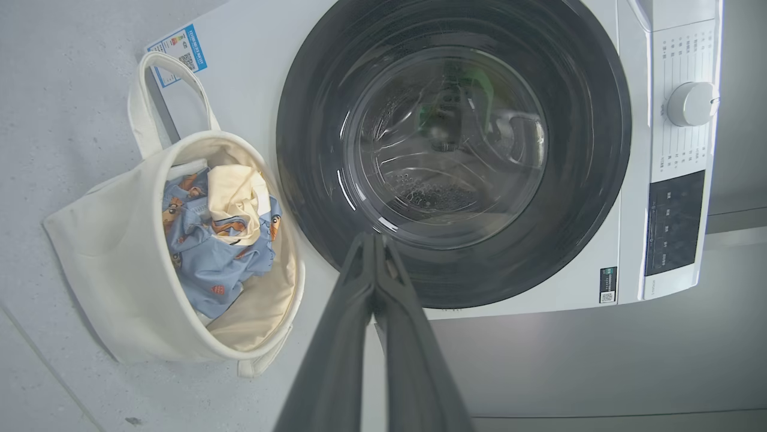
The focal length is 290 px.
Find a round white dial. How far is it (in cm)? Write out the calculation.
Location: (691, 103)
Edges: (690, 81), (690, 126)
Size in the image = 126 - 81 = 45 px
Actual size ≈ 6.3 cm
Distance from the camera = focal length · actual size / size in the image = 290 · 6.3 / 45 = 40.6 cm
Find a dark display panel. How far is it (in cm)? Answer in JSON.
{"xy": [673, 221], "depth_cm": 48.3}
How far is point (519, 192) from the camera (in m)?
0.46
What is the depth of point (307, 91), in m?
0.42
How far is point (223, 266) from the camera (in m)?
0.33
